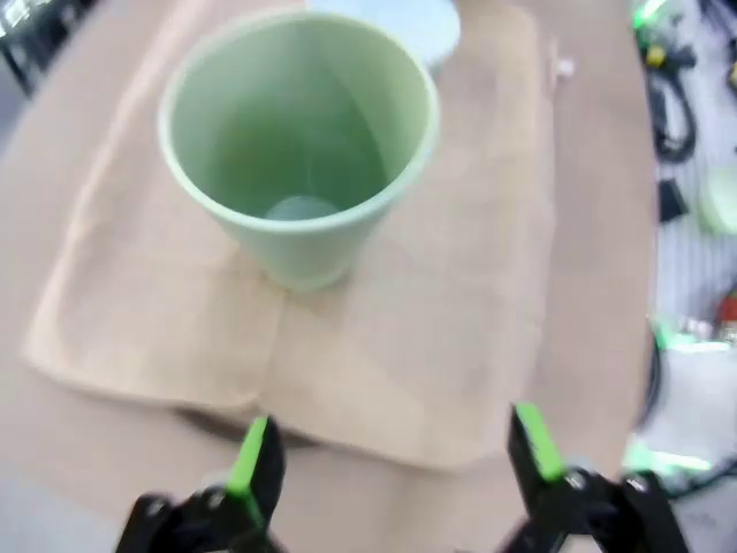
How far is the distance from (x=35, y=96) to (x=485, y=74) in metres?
0.41

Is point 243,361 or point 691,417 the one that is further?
point 691,417

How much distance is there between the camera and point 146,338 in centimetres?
24.2

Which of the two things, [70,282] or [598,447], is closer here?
[70,282]

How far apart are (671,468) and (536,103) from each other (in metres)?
0.47

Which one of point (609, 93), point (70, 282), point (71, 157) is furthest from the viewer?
point (609, 93)

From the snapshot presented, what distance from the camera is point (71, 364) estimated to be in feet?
0.73

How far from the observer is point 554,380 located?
0.28 metres

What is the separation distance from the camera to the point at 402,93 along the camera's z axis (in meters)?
0.14

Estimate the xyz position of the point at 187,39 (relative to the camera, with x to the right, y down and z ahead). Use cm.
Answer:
(-14.8, -19.9, 28.1)

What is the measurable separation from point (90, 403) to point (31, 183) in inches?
7.47

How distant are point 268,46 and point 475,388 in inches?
8.68

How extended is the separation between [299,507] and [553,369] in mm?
205

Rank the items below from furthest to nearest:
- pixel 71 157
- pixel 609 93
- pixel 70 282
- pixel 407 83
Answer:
pixel 609 93
pixel 71 157
pixel 70 282
pixel 407 83

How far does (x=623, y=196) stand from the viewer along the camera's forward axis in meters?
0.32

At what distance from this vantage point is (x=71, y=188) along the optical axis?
0.873 feet

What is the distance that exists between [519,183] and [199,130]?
0.22 meters

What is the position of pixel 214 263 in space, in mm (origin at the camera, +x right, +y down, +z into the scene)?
(-100, -13, 262)

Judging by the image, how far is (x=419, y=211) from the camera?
0.930 ft

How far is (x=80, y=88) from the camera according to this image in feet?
0.93

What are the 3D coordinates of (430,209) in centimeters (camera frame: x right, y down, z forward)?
(4.3, -5.1, 28.4)

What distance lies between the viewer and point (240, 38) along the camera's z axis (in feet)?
0.41

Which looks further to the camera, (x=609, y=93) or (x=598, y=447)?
(x=609, y=93)
